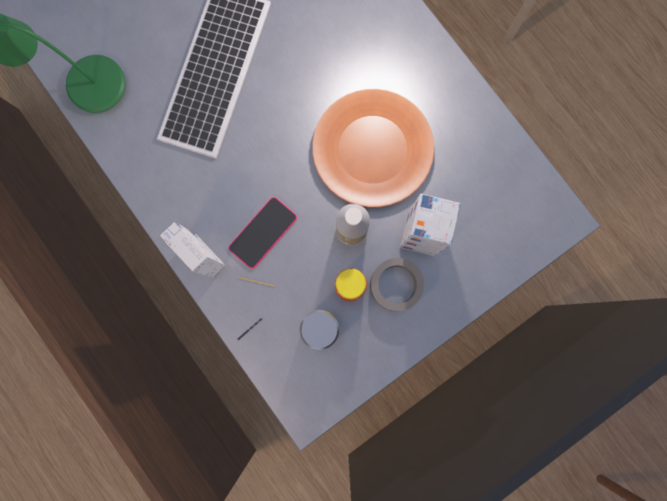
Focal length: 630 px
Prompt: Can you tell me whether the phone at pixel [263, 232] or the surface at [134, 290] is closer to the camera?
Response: phone at pixel [263, 232]

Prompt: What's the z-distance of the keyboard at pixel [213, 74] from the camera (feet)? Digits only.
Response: 4.3

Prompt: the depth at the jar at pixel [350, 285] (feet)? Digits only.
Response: 3.8

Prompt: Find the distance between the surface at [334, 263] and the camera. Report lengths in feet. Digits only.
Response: 4.3

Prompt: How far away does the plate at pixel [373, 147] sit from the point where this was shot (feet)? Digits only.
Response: 4.3

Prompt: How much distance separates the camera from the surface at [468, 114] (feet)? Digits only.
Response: 4.4

